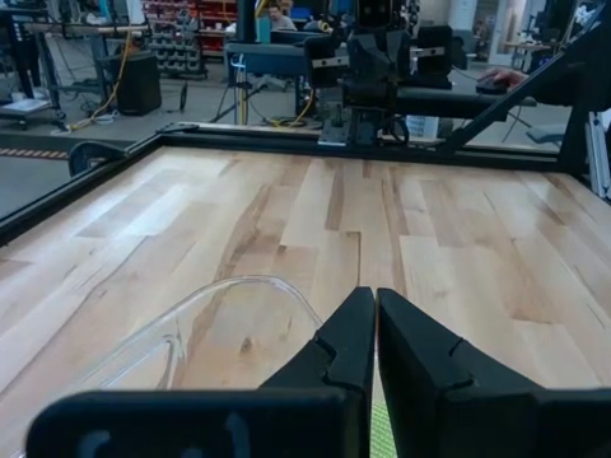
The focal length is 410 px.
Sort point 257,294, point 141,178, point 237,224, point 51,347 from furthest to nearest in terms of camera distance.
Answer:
point 141,178
point 237,224
point 257,294
point 51,347

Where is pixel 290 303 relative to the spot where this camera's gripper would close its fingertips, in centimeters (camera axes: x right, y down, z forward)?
(-2.9, 3.7, 20.8)

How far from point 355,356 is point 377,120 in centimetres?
58.5

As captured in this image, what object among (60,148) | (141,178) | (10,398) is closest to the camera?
(10,398)

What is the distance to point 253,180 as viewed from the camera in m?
0.507

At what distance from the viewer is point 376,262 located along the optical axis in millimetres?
365

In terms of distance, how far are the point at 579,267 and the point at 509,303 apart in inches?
4.11

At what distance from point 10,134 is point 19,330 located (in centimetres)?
299.8

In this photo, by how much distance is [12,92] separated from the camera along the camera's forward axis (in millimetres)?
3256

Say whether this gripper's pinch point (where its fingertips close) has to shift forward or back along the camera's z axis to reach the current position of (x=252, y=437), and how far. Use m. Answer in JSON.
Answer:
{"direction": "back", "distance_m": 0.073}

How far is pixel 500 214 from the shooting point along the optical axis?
0.450 meters

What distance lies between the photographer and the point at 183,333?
28.9cm

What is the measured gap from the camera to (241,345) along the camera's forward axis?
0.912 feet

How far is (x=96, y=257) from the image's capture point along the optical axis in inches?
14.33

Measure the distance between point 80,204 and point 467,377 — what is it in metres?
0.466

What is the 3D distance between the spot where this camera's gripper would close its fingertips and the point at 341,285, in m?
0.231

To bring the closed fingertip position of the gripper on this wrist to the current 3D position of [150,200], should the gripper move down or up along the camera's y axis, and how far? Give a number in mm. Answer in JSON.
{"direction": "up", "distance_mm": 51}

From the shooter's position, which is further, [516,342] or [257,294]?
[257,294]

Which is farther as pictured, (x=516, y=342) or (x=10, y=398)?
(x=516, y=342)

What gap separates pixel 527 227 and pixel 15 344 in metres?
0.456

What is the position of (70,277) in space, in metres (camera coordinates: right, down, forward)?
(-0.185, 0.039, 0.338)

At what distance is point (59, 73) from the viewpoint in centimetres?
343.6

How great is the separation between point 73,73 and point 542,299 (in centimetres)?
386.4

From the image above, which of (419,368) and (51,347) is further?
(51,347)

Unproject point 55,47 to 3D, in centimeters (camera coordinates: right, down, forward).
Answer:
(-199.2, -145.2, 344.7)

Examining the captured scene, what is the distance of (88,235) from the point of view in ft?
1.288

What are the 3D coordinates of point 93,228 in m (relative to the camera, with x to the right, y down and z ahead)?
(-0.200, 0.000, 0.406)
